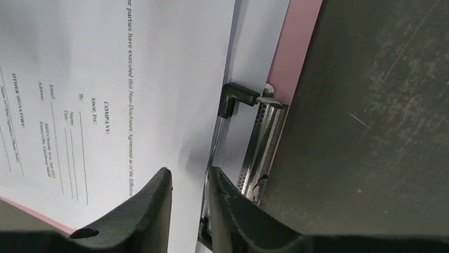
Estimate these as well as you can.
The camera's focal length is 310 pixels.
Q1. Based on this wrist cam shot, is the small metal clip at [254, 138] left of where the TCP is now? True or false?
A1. False

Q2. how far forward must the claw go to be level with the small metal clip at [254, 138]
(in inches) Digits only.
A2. 0.4

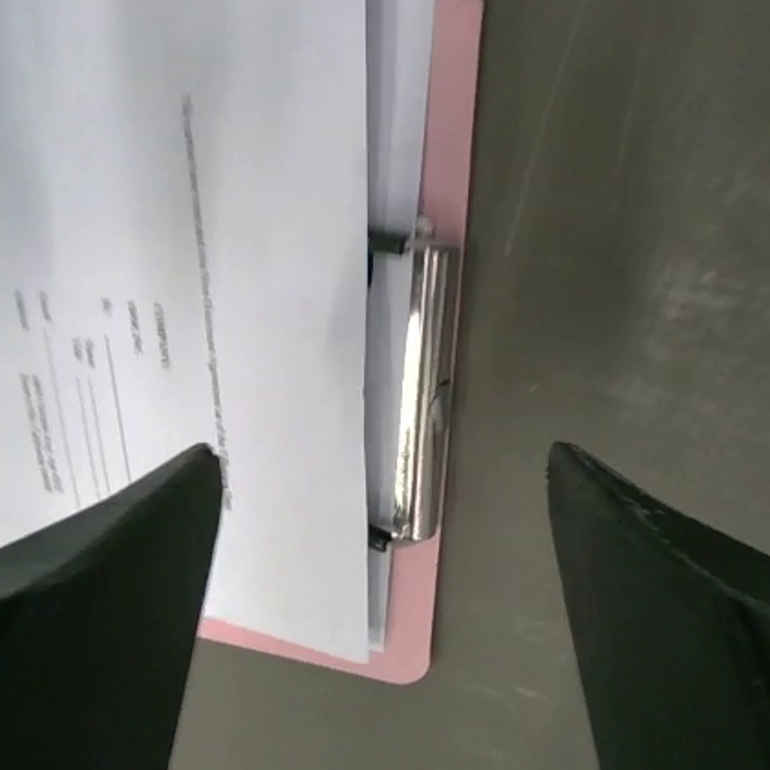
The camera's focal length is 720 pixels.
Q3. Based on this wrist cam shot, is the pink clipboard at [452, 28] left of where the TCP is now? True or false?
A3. False

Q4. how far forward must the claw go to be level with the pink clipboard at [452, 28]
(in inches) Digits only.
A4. 3.8

